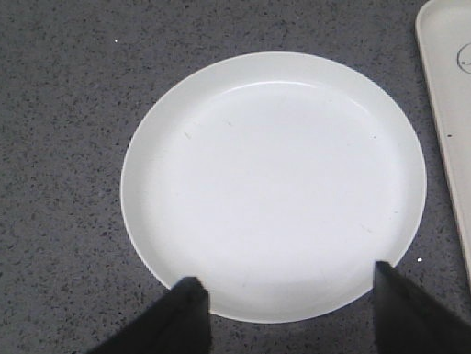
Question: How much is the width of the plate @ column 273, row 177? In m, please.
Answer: Maybe 0.18 meters.

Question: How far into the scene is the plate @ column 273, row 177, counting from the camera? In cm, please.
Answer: Looks like 30 centimeters.

